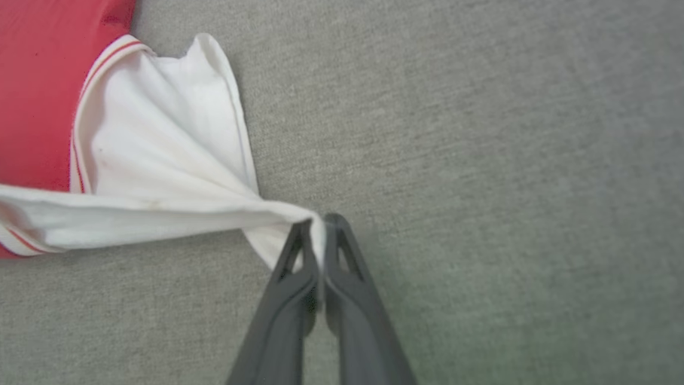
the spot at (613, 328) camera range - 9.4 centimetres
the spot at (478, 157) distance from lens - 11.8 centimetres
range the spot at (604, 112) to the spot at (516, 328) - 7.0 centimetres
est. distance the spot at (478, 157) to the spot at (613, 328) - 5.7 centimetres
lens-to-spot at (604, 112) distance - 11.4 centimetres
sensor-to-spot at (157, 332) distance - 12.4 centimetres
